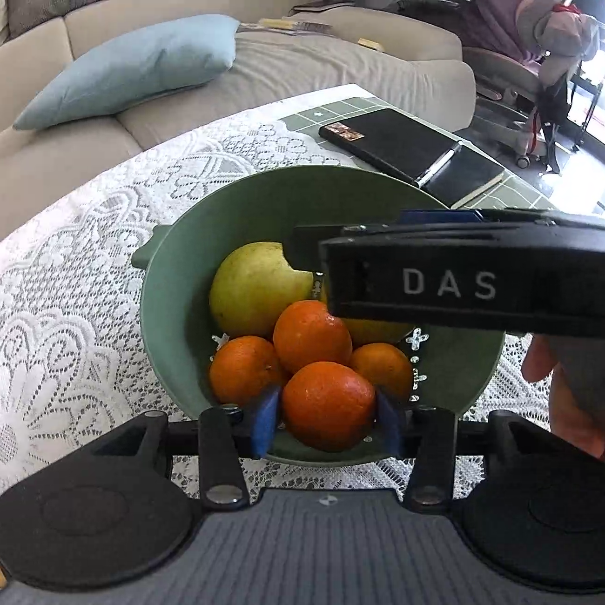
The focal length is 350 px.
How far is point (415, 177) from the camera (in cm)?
34.3
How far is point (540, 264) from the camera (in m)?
0.064
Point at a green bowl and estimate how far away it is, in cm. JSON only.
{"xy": [259, 206], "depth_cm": 22.8}
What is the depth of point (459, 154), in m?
0.389
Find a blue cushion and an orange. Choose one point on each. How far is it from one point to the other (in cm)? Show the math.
Blue cushion: at (133, 68), depth ~ 41.7 cm
Orange: at (326, 399), depth ~ 12.4 cm
Offset in the image plane ~ 56.1 cm
Depth offset = 41.7 - 12.4 = 29.3 cm
Straight-line distance = sqrt(offset in the image plane**2 + depth offset**2) = sqrt(56.1**2 + 29.3**2) = 63.3 cm
